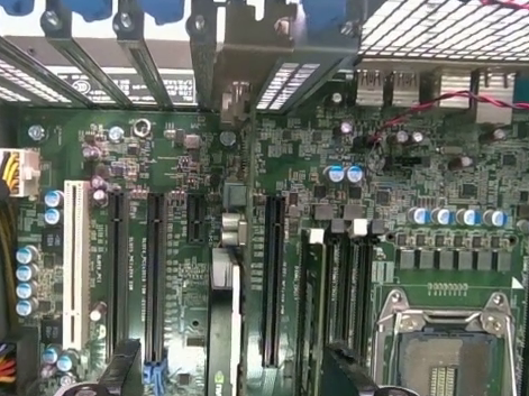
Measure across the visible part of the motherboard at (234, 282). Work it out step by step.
Actual size ≈ 27.1 cm
Edges: (19, 284), (528, 281)
Size in pixels = √((528 - 19)² + (284 - 281)²) = 509 px
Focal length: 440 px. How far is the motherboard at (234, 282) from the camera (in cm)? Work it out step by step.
Depth = focal length × actual size / size in pixels = 440 × 27.1 / 509 = 23.4 cm
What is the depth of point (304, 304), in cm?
23.5
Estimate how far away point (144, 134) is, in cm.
23.2
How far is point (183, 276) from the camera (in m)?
0.235
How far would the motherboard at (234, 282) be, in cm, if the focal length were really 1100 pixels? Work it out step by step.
Depth = focal length × actual size / size in pixels = 1100 × 27.1 / 509 = 58.6 cm
